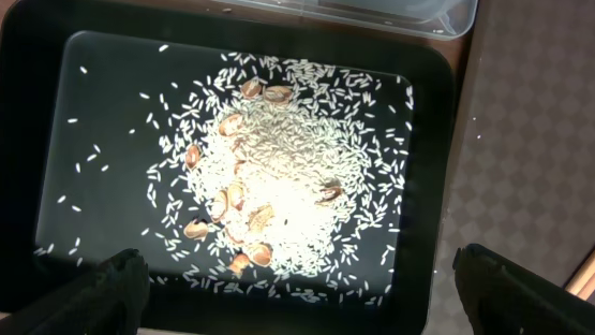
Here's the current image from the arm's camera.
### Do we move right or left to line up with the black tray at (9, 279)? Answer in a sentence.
Relative to the end effector, the black tray at (9, 279) falls on the left.

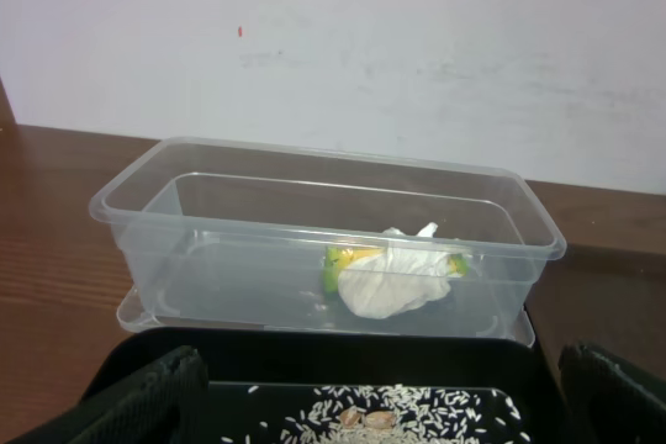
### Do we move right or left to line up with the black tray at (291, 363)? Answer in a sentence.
Relative to the end effector, the black tray at (291, 363) falls on the left.

